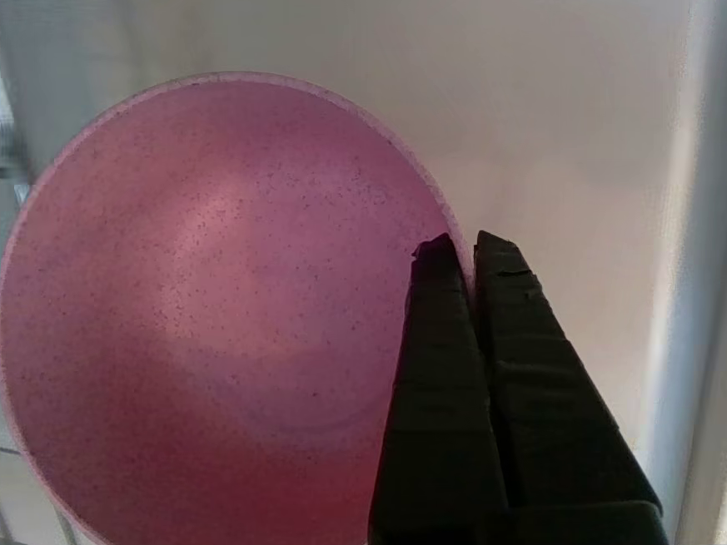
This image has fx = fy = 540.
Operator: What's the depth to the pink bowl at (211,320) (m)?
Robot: 0.188
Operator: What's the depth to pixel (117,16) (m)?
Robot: 0.253
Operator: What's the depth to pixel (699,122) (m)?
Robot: 0.183
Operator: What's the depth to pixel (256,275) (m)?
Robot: 0.186
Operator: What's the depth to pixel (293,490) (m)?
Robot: 0.164
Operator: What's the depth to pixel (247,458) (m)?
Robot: 0.171
